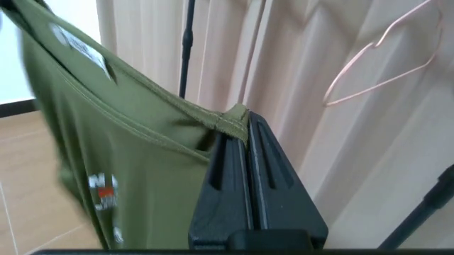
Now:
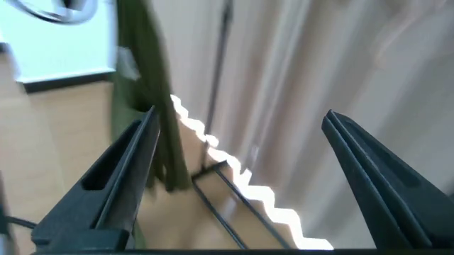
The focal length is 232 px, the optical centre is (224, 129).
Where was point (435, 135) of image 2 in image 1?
[391, 155]
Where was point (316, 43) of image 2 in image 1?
[277, 68]
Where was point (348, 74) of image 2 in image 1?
[309, 97]
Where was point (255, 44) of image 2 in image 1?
[219, 67]
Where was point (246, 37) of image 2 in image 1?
[209, 61]
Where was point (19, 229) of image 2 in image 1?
out of view
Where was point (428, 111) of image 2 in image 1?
[383, 132]
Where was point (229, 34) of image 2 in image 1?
[192, 57]
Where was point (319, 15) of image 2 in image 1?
[277, 41]
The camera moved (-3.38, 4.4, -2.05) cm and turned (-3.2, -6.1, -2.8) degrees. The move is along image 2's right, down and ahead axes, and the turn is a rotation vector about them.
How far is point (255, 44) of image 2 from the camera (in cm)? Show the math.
Match in image 1: (219, 67)
Lens distortion: small
Without the rotation = (219, 67) rotated by (3.2, 6.1, 2.8) degrees = (247, 53)
Shift in y = 53 − 44 = 9 px, too small to triangulate
Depth by eye ≈ 85.7 cm
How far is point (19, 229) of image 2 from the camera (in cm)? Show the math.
Match in image 1: out of view, so can't triangulate
Depth by eye ≈ 89.9 cm
